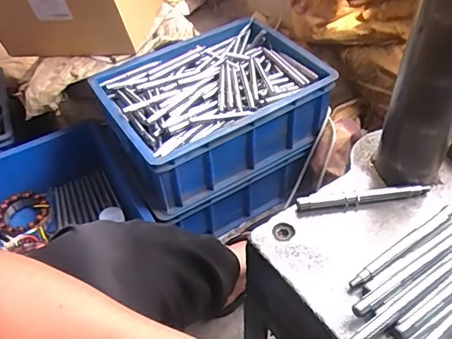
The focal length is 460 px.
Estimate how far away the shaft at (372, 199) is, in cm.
46.8
